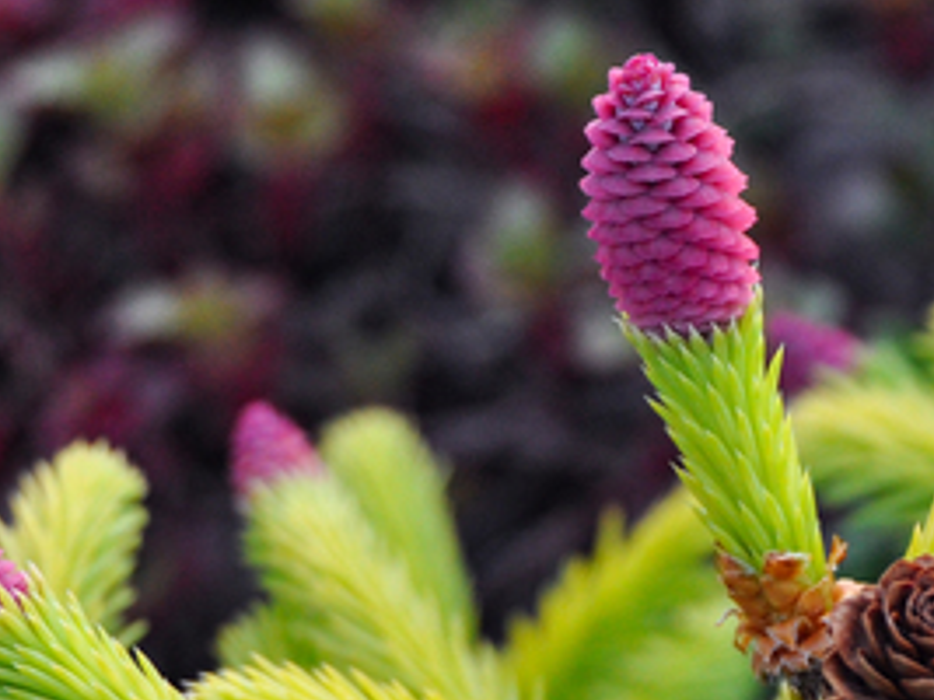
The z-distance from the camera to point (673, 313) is 0.211 m.
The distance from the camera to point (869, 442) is 0.293 m.
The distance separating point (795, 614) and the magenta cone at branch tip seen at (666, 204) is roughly 0.035 m.
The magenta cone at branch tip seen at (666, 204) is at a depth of 0.207 m.
